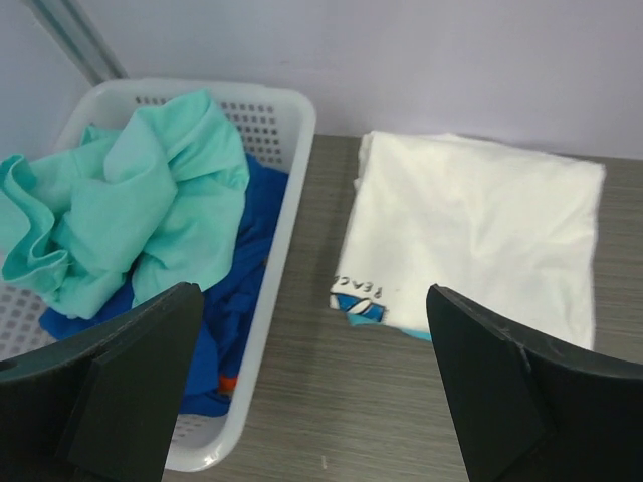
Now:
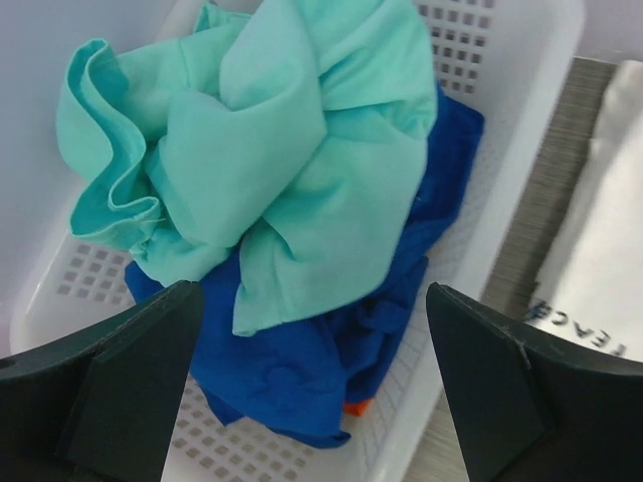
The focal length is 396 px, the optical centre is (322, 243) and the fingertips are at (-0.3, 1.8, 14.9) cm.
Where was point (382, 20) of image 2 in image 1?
[205, 125]
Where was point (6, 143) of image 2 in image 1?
out of view
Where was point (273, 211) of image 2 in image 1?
[150, 245]
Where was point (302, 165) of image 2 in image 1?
[165, 213]
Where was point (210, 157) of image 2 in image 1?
[103, 214]
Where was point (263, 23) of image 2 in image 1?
[130, 135]
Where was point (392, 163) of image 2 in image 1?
[223, 205]
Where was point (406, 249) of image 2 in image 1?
[245, 258]
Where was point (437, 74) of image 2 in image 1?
[252, 153]
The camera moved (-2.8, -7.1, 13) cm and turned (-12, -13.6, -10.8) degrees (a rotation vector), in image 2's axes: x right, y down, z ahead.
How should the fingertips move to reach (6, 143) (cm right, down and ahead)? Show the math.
Match in image 1: out of view, so can't triangulate
Depth by eye ≈ 22.5 cm
Right of the camera ≈ -18.2 cm
Down from the camera ≈ -5.8 cm
From the fingertips = (right, down, depth) - fingertips = (-18.2, -5.8, 22.5) - (-0.3, 1.8, 14.9) = (-17.9, -7.6, 7.6) cm
Between the fingers? no
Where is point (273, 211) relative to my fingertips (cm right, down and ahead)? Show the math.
Match in image 1: (150, 245)
Lens distortion: small
Without the rotation = (150, 245) rotated by (12, 13.6, 10.8) degrees = (260, 141)
Parallax in y = 141 - 211 = -70 px
Pixels from centre = 141 - 243 = -102 px
Depth = (focal length × move down - pixels from centre × move ahead) / parallax = (396 × (-7.1) - (-102) × 13) / (-70) = (-2811.6 - (-1326)) / (-70) = -1485.6 / (-70) = 21.2 cm
Right of the camera = (x - centre x) × depth / focal length = (273 - 322) × 21.2 / 396 = -2.6 cm
Down from the camera = (y - centre y) × depth / focal length = (211 - 243) × 21.2 / 396 = -1.7 cm
From the fingertips = (right, down, depth) - fingertips = (-2.6, -1.7, 21.2) - (-0.3, 1.8, 14.9) = (-2.3, -3.5, 6.3) cm
Between the fingers? no
